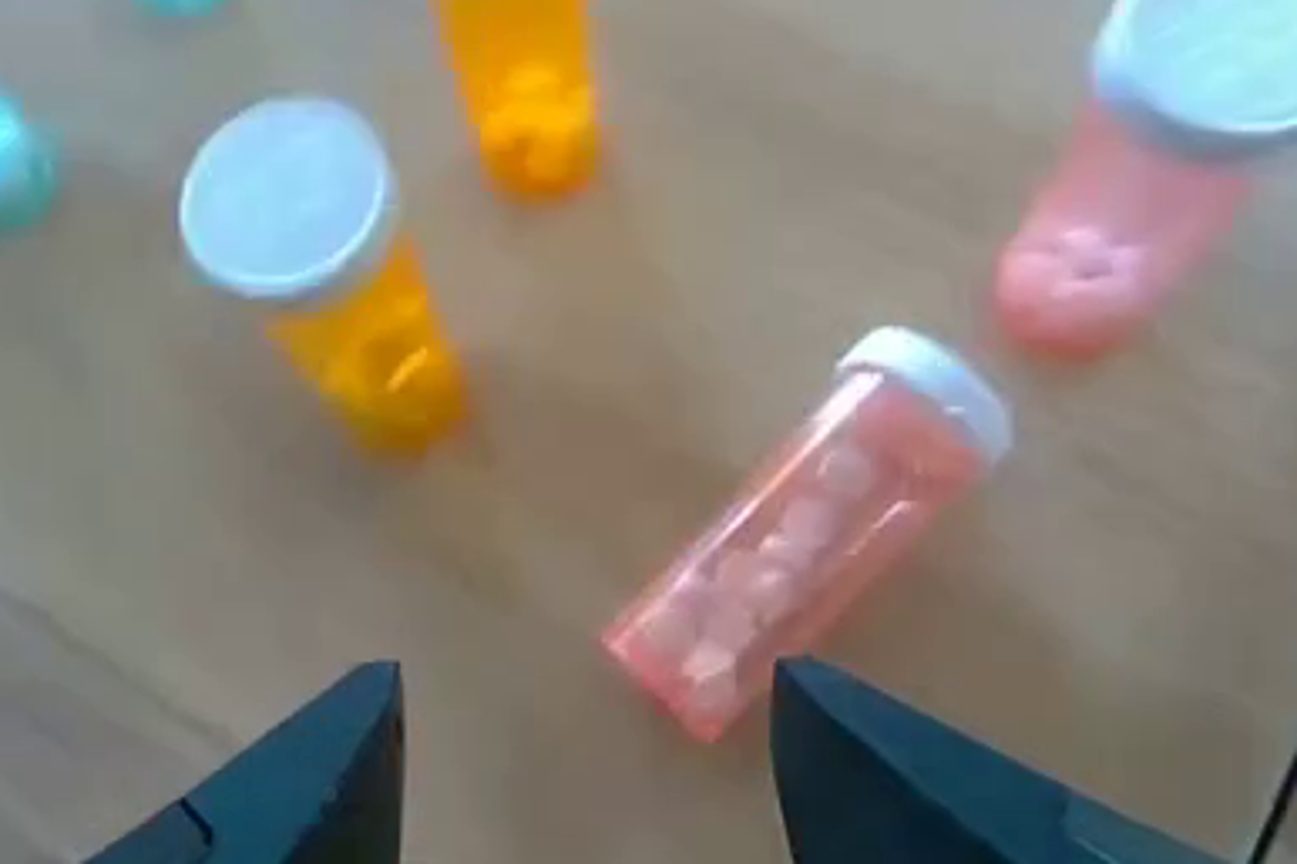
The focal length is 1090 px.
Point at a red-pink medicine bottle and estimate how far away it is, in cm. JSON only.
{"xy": [774, 563], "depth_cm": 16.3}
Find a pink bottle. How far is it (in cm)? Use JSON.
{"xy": [1238, 55], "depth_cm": 12.0}
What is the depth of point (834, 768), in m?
0.091
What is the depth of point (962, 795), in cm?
7.5
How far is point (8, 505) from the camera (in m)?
0.195
